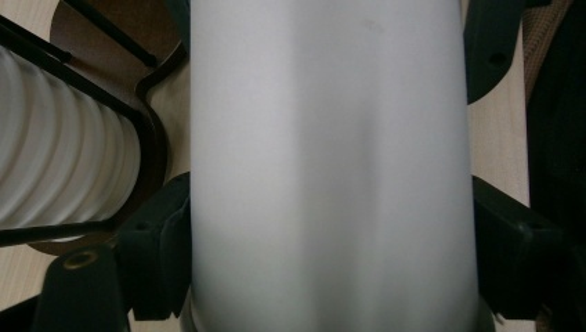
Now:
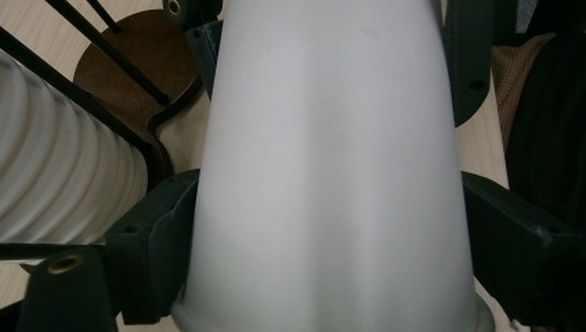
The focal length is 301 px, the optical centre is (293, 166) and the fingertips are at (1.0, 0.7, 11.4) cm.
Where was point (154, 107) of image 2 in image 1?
[141, 69]
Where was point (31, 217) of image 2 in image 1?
[15, 203]
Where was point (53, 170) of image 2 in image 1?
[31, 152]
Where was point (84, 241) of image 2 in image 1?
[80, 219]
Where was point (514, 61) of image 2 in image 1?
[547, 8]
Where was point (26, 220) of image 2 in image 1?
[11, 206]
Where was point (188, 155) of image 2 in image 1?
[182, 123]
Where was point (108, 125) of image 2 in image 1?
[90, 94]
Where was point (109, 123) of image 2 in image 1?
[91, 92]
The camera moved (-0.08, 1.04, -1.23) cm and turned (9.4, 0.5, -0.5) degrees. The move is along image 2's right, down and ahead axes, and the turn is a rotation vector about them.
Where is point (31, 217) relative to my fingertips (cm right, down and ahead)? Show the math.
In image 1: (15, 203)
Lens distortion: small
With the camera's turn undone = (15, 203) rotated by (-9.4, -0.5, 0.5) degrees = (0, 253)
Shift in y = 253 - 217 = 36 px
Pixels from centre = 253 - 166 = 87 px
Depth = (focal length * move down - pixels from centre * move ahead) / shift = (301 * 1.04 - 87 * (-1.23)) / 36 = (313.04 - (-107.01)) / 36 = 420.05 / 36 = 11.7 cm
Right of the camera = (x - centre x) * depth / focal length = (31 - 293) * 11.7 / 301 = -10.2 cm
Down from the camera = (y - centre y) * depth / focal length = (217 - 166) * 11.7 / 301 = 2.0 cm
From the fingertips = (right, down, depth) - fingertips = (-10.2, 2.0, 11.7) - (1.0, 0.7, 11.4) = (-11.2, 1.3, 0.3) cm
Between the fingers? no
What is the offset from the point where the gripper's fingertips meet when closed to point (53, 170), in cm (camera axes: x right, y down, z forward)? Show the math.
In image 1: (31, 152)
Lens distortion: small
With the camera's turn undone = (31, 152) rotated by (-9.4, -0.5, 0.5) degrees = (25, 199)
Shift in y = 199 - 170 = 29 px
Pixels from centre = 199 - 166 = 33 px
Depth = (focal length * move down - pixels from centre * move ahead) / shift = (301 * 1.04 - 33 * (-1.23)) / 29 = (313.04 - (-40.59)) / 29 = 353.63 / 29 = 12.2 cm
Right of the camera ~ -9.9 cm
Down from the camera ~ 0.2 cm
From the fingertips = (right, down, depth) - fingertips = (-9.9, 0.2, 12.2) - (1.0, 0.7, 11.4) = (-10.9, -0.5, 0.8) cm
Between the fingers? no
